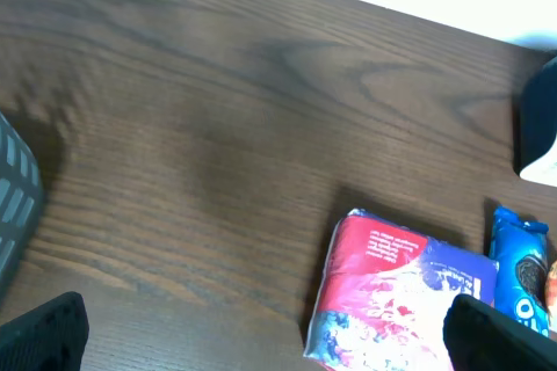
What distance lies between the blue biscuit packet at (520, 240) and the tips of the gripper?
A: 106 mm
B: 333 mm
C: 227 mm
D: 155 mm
B

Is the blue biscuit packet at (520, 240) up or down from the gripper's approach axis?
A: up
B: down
B

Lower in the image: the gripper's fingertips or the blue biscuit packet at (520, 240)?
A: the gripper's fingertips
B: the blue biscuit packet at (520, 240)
A

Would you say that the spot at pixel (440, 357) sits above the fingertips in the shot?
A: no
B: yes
A

